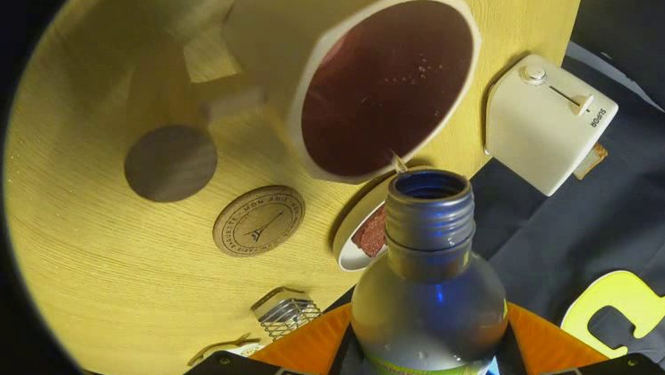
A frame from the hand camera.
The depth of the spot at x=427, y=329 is 8.4 centimetres.
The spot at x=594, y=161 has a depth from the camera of 30.3 centimetres.
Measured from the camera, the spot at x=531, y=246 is 54.1 centimetres away.
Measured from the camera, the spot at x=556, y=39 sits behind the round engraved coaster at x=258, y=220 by 8.0 centimetres.
